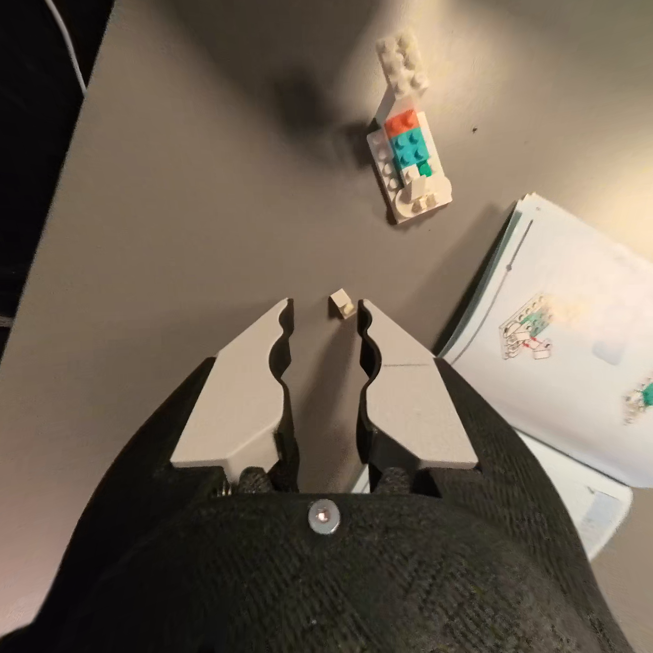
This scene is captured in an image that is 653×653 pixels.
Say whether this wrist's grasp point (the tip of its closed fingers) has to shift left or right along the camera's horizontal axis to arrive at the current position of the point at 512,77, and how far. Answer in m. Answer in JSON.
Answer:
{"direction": "right", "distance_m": 0.100}

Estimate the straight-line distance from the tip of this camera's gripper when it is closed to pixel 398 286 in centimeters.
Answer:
4.4

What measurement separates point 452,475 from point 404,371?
0.03 metres

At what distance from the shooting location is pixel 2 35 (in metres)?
0.11

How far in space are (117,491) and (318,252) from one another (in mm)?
129

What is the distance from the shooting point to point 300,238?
152 millimetres

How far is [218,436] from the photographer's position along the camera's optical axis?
0.07 m

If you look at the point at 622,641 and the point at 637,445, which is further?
the point at 637,445

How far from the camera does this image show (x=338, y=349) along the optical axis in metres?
0.16

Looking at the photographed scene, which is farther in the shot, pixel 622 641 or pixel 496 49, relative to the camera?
pixel 496 49

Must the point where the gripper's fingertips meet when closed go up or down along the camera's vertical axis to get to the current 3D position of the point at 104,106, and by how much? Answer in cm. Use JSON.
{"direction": "up", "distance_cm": 9.6}

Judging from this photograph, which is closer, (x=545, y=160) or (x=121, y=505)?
(x=121, y=505)

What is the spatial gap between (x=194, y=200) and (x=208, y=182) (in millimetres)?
12

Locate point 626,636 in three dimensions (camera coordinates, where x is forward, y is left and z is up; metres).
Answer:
(0.206, -0.226, -0.233)

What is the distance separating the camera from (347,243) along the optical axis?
154mm

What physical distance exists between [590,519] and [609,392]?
0.324 ft

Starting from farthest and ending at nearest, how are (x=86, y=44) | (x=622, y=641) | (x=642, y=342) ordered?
(x=642, y=342), (x=86, y=44), (x=622, y=641)

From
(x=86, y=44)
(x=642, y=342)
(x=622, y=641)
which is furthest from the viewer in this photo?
(x=642, y=342)

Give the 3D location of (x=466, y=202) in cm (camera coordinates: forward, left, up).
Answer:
(15.5, -7.9, 7.0)

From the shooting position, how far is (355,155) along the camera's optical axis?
0.15 meters

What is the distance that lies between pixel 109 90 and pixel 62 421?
0.18 metres

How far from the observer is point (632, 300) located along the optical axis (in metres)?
0.15

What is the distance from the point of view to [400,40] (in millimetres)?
116

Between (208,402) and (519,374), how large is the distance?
15.5cm

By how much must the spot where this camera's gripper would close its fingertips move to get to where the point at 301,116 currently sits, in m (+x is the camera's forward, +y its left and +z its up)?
(-0.010, 0.013, 0.097)

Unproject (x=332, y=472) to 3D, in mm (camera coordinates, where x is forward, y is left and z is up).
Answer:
(173, -4, -92)

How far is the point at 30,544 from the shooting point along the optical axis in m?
0.17
